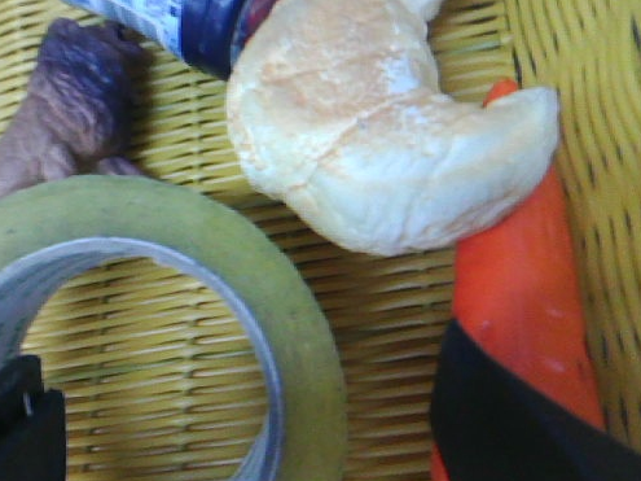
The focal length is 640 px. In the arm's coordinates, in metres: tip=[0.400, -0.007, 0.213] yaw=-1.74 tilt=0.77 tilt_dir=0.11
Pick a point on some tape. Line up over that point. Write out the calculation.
Tape: at (99, 368)
Spot straight below the gripper: (281, 411)
Error right in the image ≈ -0.073 m
Error up in the image ≈ 0.021 m
Image right, in the arm's axes = (cos(yaw), sin(yaw)) = (cos(-1.74), sin(-1.74)) = (-0.168, -0.986)
Image up, in the arm's axes = (-sin(yaw), cos(yaw)) = (0.986, -0.168)
Move = error right × image right + error up × image up = -0.073 × (-0.168, -0.986) + 0.021 × (0.986, -0.168) = (0.033, 0.068) m
Target = tip + move = (0.400, -0.007) + (0.033, 0.068) = (0.433, 0.061) m
Length of the move = √(0.033² + 0.068²) = 0.076 m
Lined up already (within 0.02 m)? 0.076 ≥ 0.02, so no
